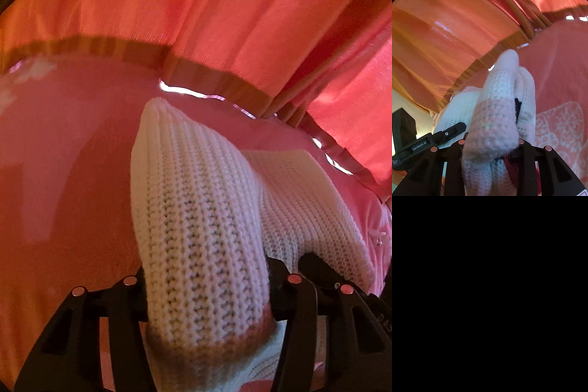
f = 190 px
Prompt: Camera-wise, the spot at 234,320 or the white knitted garment at 200,229, which is closer?
1: the spot at 234,320
2: the white knitted garment at 200,229
Response: 1

Prompt: Looking at this photo, is the spot at 274,65 farther from the camera than the spot at 234,350?
1: No
2: Yes
Response: 2

Prompt: I want to know how far the spot at 307,283 is from the white knitted garment at 200,229.
1: 59 mm
2: 114 mm
Response: 1

Prompt: Depth estimate for the spot at 307,283, please.
1: 30 mm
2: 45 mm
3: 103 mm
4: 68 mm
Response: 4

Prompt: Need to know how much deeper the spot at 107,215 is than the spot at 214,343.
1: 391 mm
2: 107 mm
3: 56 mm
4: 205 mm
Response: 2

Prompt: Straight-line distance, the spot at 234,320 to the spot at 234,350? (in mm)
Response: 16 mm

Prompt: Work out how far the spot at 275,317 is from the camera's viewpoint.
1: 68 mm
2: 114 mm
Response: 1

Prompt: How far apart, point to point, are the spot at 274,65 and the spot at 275,317?
1: 637 mm
2: 433 mm
Response: 2

